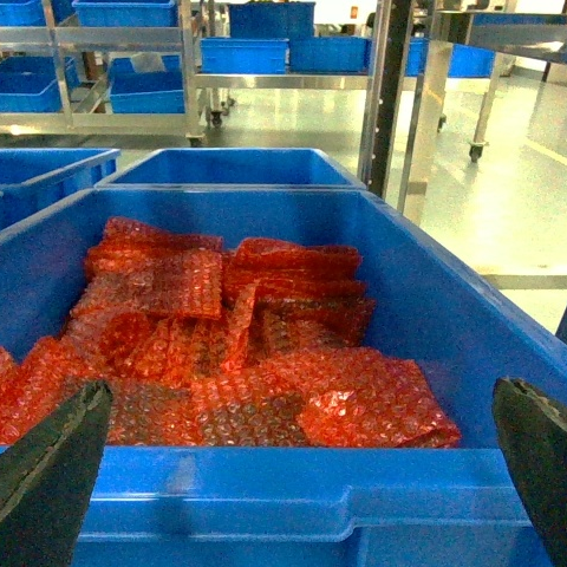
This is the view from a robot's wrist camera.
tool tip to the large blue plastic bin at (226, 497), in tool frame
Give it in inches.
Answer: 0.7 inches to the left, then 2.1 inches down, then 0.6 inches forward
